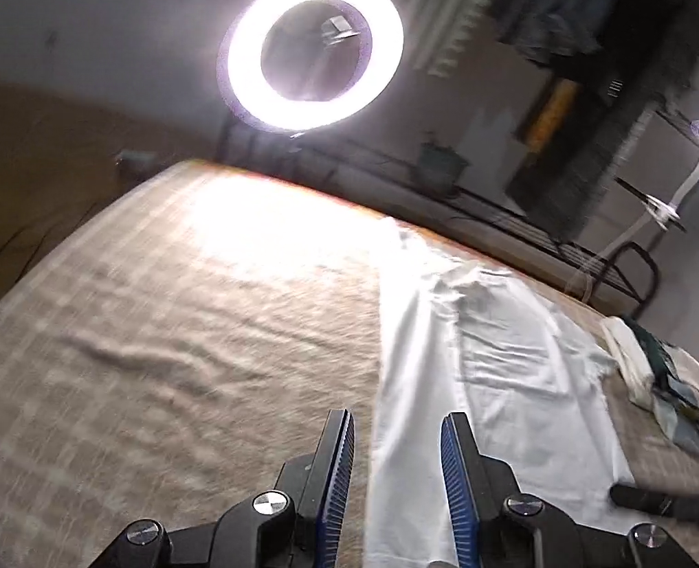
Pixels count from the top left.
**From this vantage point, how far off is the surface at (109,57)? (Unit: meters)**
Relative to the camera, the surface at (109,57) sits at a depth of 1.42 m.

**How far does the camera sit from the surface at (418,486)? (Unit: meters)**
The picture puts the surface at (418,486) at a depth of 0.30 m.

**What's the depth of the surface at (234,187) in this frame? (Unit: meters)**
The distance from the camera to the surface at (234,187) is 0.64 m.

